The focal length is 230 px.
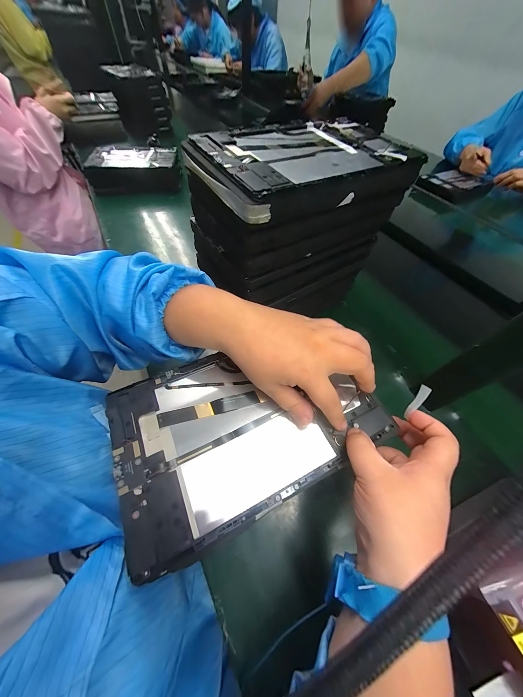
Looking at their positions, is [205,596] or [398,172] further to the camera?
[398,172]

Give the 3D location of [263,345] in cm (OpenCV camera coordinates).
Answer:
(0.2, -0.2, 18.0)

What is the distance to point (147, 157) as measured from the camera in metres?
0.642

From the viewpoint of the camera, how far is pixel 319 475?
19.2 cm

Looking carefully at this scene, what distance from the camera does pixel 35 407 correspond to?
0.549 feet

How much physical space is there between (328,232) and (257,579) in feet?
1.268

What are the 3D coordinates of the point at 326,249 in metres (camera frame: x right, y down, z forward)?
(0.084, -0.128, 0.293)

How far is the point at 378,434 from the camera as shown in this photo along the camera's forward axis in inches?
8.32

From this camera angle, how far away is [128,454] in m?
0.190

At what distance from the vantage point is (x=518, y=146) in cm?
83.9

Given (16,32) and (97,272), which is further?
(16,32)

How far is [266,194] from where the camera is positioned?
0.620ft

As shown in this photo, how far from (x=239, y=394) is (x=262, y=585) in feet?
0.654

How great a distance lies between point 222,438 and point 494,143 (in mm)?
1466

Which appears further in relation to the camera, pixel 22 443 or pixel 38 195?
pixel 38 195

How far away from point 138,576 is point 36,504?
0.079 m

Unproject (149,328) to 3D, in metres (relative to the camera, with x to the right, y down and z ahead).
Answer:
(-0.097, -0.018, 0.197)

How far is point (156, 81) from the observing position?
75.8cm

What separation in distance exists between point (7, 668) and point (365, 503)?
19.8 cm

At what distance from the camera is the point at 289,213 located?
0.707 feet

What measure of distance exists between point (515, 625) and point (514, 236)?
1318 mm

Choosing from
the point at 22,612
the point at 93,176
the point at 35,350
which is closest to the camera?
the point at 22,612

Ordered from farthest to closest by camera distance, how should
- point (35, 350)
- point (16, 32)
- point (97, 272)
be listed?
1. point (16, 32)
2. point (97, 272)
3. point (35, 350)
